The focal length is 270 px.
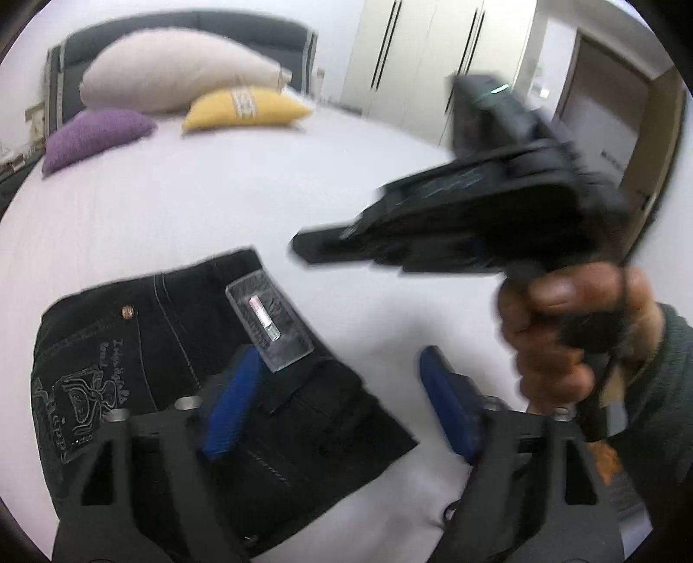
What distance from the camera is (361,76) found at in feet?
7.269

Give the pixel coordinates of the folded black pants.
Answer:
(182, 373)

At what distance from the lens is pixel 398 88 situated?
212.7 cm

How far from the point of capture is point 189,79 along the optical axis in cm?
68.8

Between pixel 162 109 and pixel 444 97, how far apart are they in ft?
7.660

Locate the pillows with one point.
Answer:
[173, 69]

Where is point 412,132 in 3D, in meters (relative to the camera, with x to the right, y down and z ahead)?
(0.679, -1.496, 2.314)

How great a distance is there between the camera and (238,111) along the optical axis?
0.626 metres

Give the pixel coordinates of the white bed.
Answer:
[195,204]

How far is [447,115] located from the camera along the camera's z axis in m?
2.055

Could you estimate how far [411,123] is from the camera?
2.268 m

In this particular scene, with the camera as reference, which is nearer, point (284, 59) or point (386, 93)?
point (284, 59)

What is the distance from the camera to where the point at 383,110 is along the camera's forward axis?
233.0cm

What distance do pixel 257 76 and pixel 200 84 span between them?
238 mm

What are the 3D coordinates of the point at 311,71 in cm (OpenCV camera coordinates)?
(-27.9, -176.2, 172.1)

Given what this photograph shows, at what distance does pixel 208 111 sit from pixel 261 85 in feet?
1.254

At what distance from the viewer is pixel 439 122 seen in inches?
84.24

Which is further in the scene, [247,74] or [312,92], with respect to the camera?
[312,92]

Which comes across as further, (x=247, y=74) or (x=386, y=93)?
(x=386, y=93)

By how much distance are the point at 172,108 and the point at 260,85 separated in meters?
0.390
